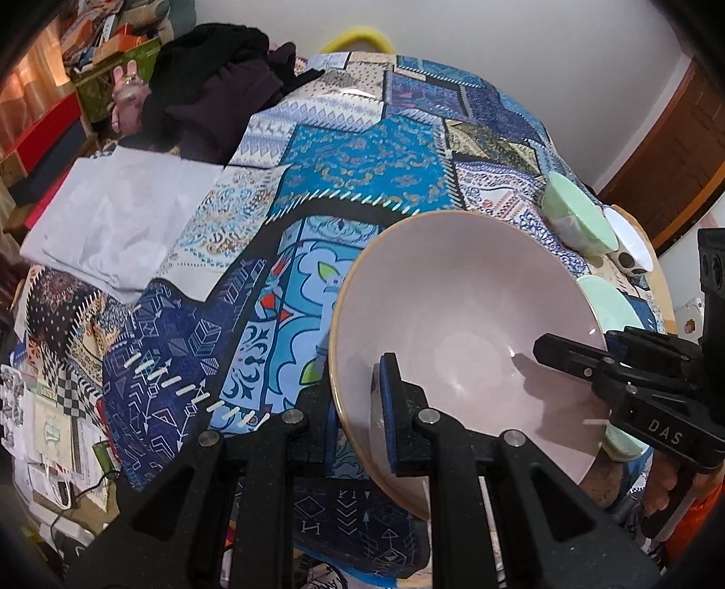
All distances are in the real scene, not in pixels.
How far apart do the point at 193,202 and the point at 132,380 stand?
13.39 inches

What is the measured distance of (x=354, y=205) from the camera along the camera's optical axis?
0.25 metres

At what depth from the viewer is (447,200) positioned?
0.951ft

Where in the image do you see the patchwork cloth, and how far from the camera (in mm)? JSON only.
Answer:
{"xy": [372, 172], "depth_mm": 287}

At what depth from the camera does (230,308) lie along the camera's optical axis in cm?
19.1

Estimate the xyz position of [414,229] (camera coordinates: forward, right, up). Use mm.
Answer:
(132, 25, 31)

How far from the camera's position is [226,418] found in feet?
0.45

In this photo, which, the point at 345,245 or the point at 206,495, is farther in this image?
the point at 345,245

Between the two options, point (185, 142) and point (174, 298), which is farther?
point (185, 142)

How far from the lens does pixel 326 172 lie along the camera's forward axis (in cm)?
27.5

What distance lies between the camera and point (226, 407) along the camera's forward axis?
0.14 m

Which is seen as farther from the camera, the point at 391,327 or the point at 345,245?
the point at 345,245

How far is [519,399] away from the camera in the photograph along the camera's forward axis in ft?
0.46

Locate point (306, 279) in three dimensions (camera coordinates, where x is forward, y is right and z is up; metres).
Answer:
(0.195, -0.041, 0.009)

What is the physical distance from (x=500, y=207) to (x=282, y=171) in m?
0.28

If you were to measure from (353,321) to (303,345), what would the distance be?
7.0 centimetres

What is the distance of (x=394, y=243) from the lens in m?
0.13

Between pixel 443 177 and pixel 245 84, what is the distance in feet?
1.35
